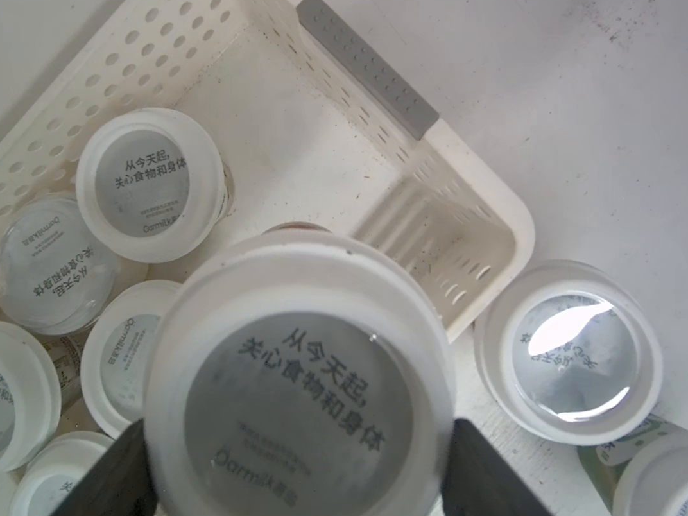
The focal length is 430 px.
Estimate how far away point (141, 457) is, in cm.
8.4
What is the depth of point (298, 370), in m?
0.09
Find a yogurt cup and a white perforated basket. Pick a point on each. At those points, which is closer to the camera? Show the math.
Yogurt cup: pixel (299, 389), depth ≈ 8.9 cm
White perforated basket: pixel (122, 36), depth ≈ 21.9 cm
Depths: 8.9 < 21.9
Closer to the camera: yogurt cup
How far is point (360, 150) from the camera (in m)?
0.27
